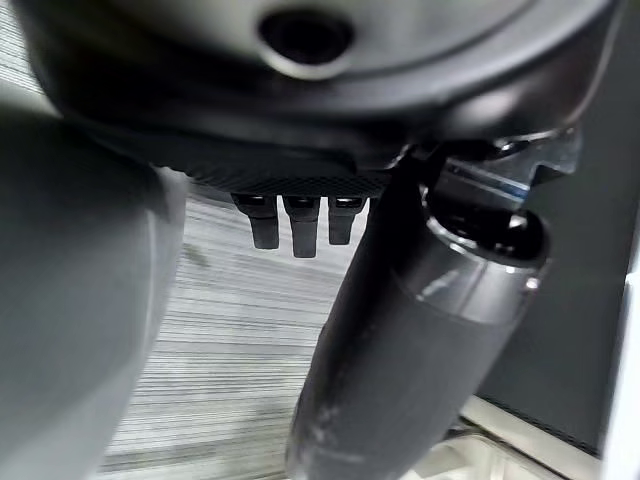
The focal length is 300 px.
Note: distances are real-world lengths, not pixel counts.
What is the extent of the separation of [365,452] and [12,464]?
0.104 metres

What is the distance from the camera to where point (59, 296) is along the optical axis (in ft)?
0.305

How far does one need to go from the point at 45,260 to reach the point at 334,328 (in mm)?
87

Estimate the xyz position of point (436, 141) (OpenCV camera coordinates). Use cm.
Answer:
(2.0, -2.2, 6.1)

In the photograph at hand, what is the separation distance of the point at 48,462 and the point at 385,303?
0.123 metres

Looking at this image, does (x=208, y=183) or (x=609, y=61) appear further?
(x=609, y=61)

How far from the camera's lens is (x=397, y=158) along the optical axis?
6.7 centimetres

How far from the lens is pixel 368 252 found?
0.071 m

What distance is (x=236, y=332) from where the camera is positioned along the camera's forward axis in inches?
26.15

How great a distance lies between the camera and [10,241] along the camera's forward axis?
81 millimetres

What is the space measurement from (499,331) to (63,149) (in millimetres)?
134

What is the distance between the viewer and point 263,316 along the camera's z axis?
690mm

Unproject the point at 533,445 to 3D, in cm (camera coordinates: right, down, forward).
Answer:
(44.3, 43.1, 67.2)

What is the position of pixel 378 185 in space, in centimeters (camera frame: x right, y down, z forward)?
(1.3, -1.9, 8.7)

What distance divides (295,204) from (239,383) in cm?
66.0

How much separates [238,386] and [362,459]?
688mm

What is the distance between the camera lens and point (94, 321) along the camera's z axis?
0.105 metres

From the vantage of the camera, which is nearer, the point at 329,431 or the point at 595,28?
the point at 595,28

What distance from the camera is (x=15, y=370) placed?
0.083m

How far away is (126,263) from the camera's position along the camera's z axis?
114 millimetres

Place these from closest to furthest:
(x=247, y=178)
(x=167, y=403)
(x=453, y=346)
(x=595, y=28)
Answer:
1. (x=595, y=28)
2. (x=453, y=346)
3. (x=247, y=178)
4. (x=167, y=403)

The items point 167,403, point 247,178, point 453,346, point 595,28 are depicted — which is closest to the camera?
point 595,28

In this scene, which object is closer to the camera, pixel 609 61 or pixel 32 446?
pixel 32 446
